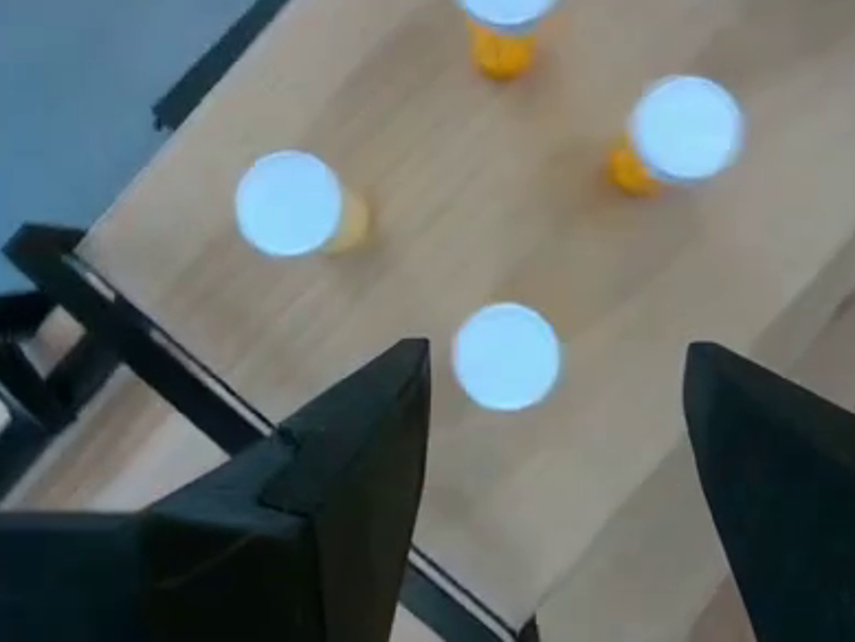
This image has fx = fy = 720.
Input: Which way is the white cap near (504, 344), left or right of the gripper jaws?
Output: left
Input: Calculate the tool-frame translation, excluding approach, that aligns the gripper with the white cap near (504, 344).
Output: left: 1.1 cm, down: 2.6 cm
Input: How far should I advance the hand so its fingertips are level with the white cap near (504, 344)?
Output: about 6.2 cm
